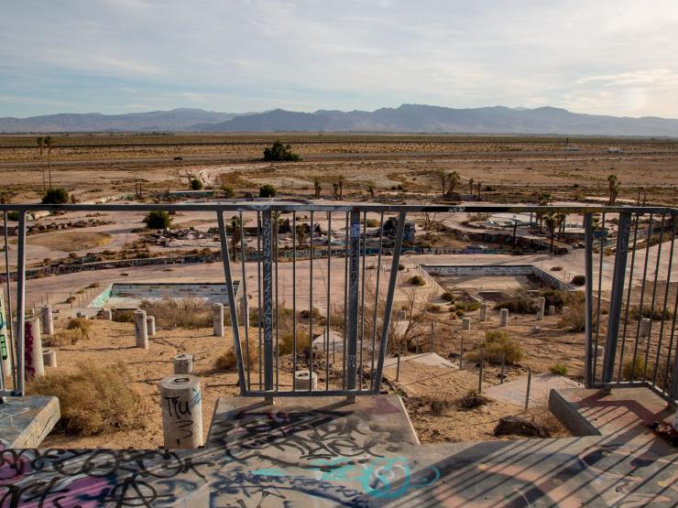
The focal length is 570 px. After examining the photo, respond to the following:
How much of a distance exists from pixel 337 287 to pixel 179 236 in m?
19.8

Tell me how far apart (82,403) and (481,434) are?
5.50 metres

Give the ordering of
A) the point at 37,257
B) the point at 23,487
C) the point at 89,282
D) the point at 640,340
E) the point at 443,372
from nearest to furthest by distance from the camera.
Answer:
the point at 23,487 < the point at 443,372 < the point at 640,340 < the point at 89,282 < the point at 37,257

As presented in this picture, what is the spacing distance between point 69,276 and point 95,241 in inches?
443

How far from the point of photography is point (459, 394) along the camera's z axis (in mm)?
10365

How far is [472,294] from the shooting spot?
27.4 meters

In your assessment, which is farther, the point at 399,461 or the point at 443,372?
the point at 443,372

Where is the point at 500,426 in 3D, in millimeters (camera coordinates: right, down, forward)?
(1967, 2111, 6976)

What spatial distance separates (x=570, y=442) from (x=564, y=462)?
333 millimetres

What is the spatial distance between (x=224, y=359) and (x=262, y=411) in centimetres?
680

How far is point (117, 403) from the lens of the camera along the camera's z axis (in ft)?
25.6

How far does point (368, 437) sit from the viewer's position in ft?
13.9

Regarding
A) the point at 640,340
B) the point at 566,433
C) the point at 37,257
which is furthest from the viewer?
the point at 37,257

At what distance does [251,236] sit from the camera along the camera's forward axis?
130 ft

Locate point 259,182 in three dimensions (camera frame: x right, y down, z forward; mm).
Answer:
(-10061, -9047, 71371)

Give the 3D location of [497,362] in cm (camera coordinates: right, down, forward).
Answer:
(365, 253, 1325)

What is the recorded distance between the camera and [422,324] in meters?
18.0

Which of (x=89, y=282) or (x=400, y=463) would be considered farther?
(x=89, y=282)

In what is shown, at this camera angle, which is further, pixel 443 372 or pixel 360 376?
pixel 443 372

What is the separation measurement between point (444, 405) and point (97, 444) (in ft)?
17.0

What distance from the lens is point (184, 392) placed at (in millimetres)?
4565

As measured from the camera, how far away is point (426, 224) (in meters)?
47.9

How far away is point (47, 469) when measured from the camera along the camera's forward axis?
3720 mm
